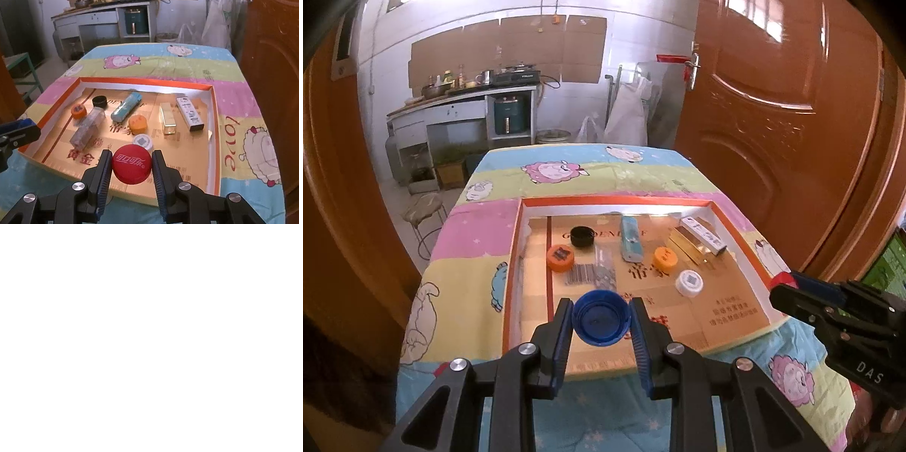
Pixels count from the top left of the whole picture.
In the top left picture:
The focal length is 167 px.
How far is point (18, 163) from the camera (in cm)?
23.9
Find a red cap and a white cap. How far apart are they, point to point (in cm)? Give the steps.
Red cap: pixel (131, 164), depth ≈ 11.5 cm
White cap: pixel (143, 141), depth ≈ 23.5 cm
Offset in the image plane ≈ 1.6 cm
Depth offset = 23.5 − 11.5 = 12.0 cm
Distance = √(offset in the image plane² + depth offset²) = √(1.6² + 12.0²) = 12.1 cm
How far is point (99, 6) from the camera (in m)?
1.44
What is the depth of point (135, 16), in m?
1.53
